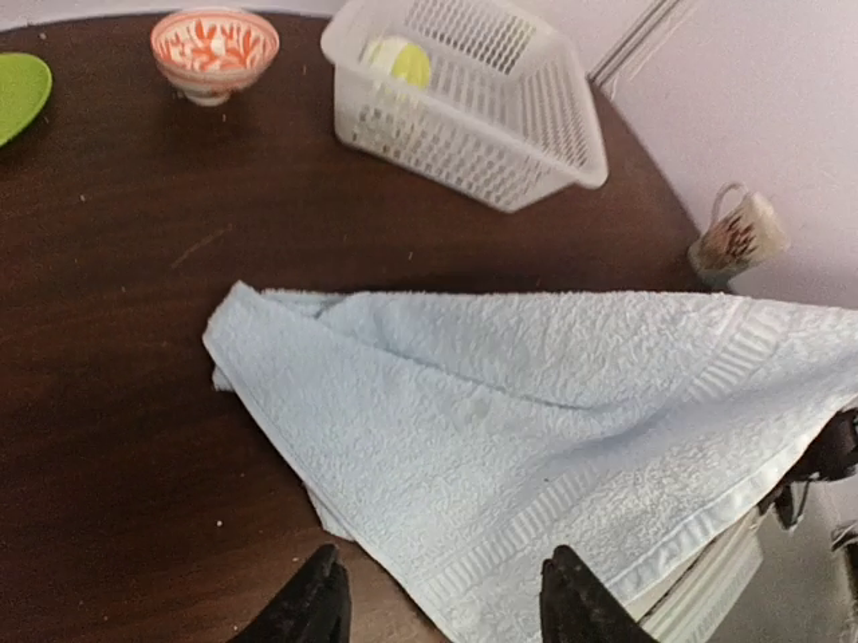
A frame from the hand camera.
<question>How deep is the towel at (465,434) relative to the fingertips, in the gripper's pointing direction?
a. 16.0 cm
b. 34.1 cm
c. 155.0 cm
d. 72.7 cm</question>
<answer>a</answer>
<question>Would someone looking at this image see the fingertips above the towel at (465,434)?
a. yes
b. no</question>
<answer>b</answer>
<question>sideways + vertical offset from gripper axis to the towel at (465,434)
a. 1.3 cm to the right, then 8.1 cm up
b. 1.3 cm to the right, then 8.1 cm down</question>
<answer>b</answer>
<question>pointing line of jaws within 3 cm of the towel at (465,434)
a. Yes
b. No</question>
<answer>b</answer>
